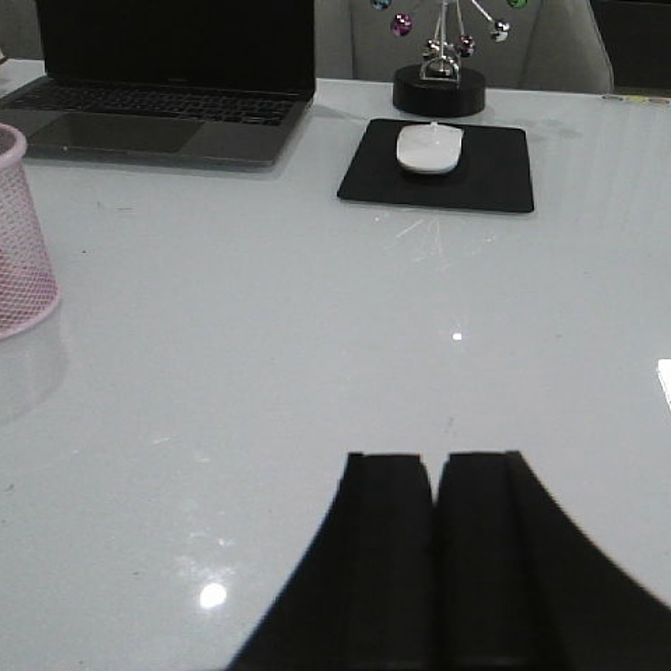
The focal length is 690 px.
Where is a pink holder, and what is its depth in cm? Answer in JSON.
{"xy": [18, 290], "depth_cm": 38.7}
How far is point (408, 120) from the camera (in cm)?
74.0
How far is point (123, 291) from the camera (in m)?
0.437
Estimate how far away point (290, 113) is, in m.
0.709
